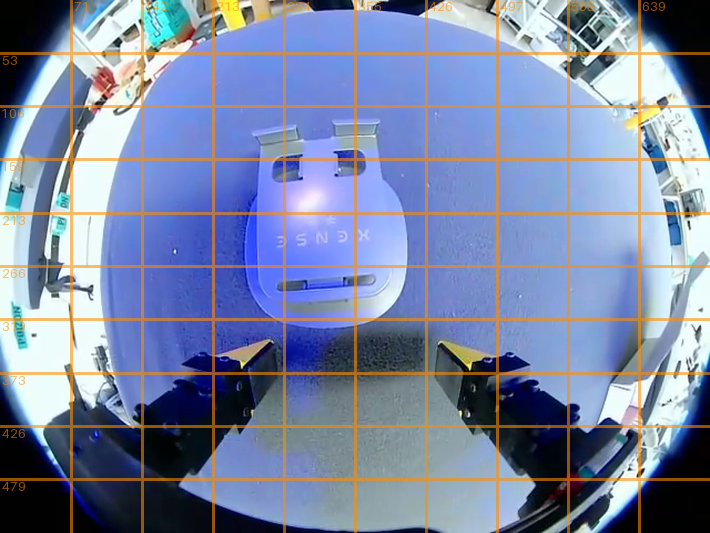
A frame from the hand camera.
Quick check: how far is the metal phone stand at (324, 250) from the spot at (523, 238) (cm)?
12.4 centimeters

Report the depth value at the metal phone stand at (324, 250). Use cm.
9.8 centimeters

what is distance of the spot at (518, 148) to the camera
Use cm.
12.9 centimeters

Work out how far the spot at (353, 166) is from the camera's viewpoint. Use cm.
11.0 centimeters

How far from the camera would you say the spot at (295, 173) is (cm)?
10.6 centimeters

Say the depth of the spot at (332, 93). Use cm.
12.4 centimeters

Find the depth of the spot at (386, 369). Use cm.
11.3 centimeters

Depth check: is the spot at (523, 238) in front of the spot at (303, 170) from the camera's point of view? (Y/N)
N

